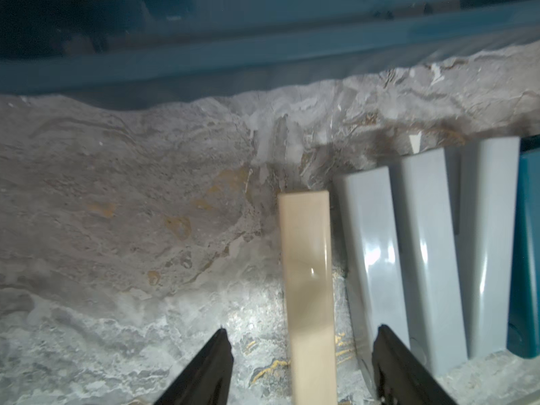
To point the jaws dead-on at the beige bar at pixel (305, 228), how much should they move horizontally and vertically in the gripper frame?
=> right 1mm and up 26mm
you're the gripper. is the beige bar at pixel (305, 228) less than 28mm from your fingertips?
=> no
